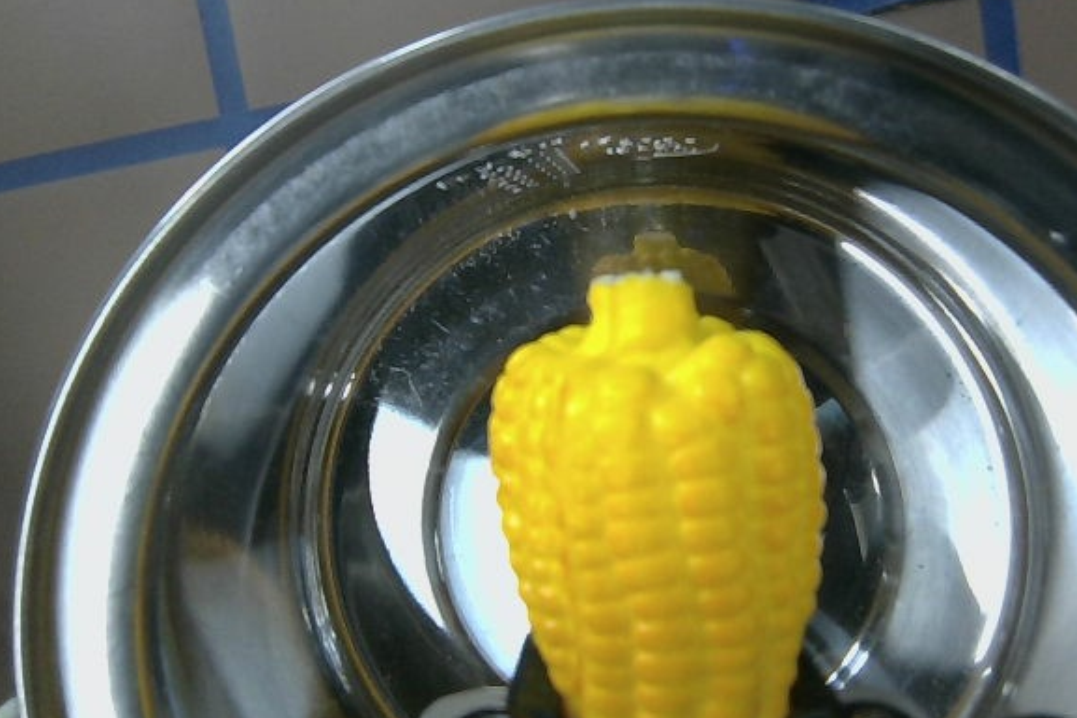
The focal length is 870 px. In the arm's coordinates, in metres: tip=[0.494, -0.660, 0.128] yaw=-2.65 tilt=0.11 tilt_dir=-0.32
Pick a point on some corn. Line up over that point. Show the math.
Corn: pixel (654, 439)
Spot straight below the gripper: (654, 651)
Offset right in the image ≈ 0.001 m
Offset up in the image ≈ 0.045 m
Image right, in the arm's axes = (cos(yaw), sin(yaw)) = (cos(-2.65), sin(-2.65)) = (-0.882, -0.472)
Image up, in the arm's axes = (-sin(yaw), cos(yaw)) = (0.472, -0.882)
Move = offset right · image right + offset up · image up = 0.001 · (-0.882, -0.472) + 0.045 · (0.472, -0.882) = (0.020, -0.040) m
Target = tip + move = (0.494, -0.660) + (0.020, -0.040) = (0.514, -0.700) m
Length of the move = √(0.020² + (-0.040)²) = 0.045 m
Lined up before the move (within 0.02 m)? 0.045 ≥ 0.02, so no
